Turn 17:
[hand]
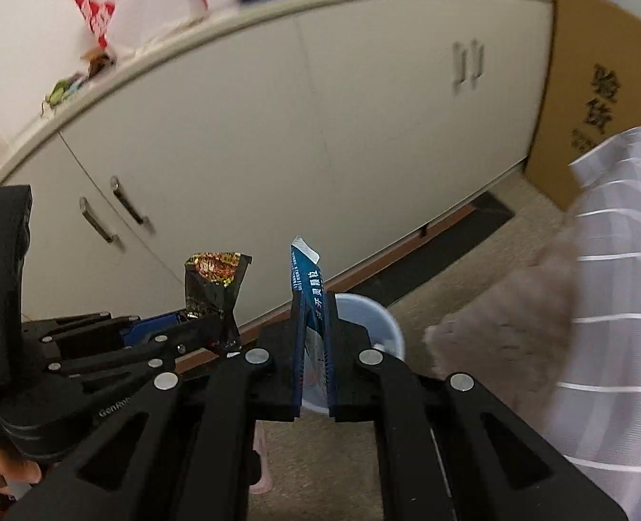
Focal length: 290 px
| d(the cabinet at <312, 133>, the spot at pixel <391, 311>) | 22 inches |
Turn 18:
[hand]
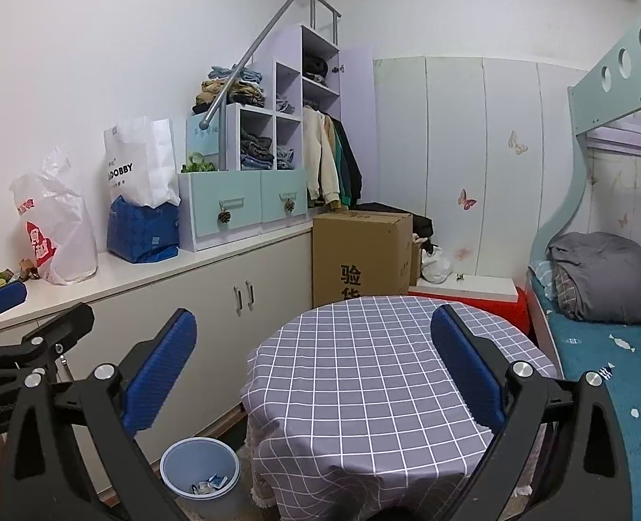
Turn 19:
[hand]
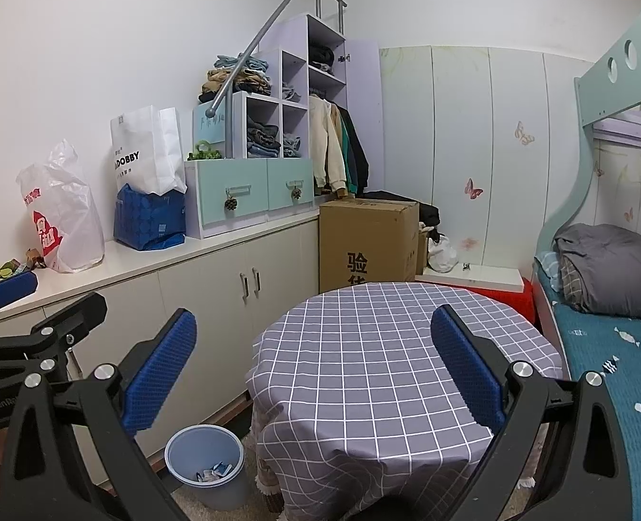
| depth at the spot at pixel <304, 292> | 59 inches |
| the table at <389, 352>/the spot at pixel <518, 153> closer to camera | the table at <389, 352> |
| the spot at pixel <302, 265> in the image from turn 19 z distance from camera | 57 inches |
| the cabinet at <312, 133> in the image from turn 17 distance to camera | 18 inches |
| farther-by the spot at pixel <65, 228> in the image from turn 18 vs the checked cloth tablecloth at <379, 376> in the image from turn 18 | 5 inches |
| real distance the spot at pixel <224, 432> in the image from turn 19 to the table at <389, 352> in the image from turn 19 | 25 inches |
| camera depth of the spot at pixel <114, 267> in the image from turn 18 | 32 inches |
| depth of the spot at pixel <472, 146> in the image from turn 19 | 62 inches |
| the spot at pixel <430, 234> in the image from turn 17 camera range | 37 inches |
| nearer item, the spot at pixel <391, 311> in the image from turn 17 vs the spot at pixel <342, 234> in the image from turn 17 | the spot at pixel <342, 234> in the image from turn 17 |
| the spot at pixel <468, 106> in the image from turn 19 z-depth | 59 inches |
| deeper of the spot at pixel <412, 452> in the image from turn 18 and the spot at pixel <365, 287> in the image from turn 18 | the spot at pixel <365, 287> in the image from turn 18 |
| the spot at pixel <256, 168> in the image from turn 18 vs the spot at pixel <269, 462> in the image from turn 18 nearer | the spot at pixel <269, 462> in the image from turn 18 |
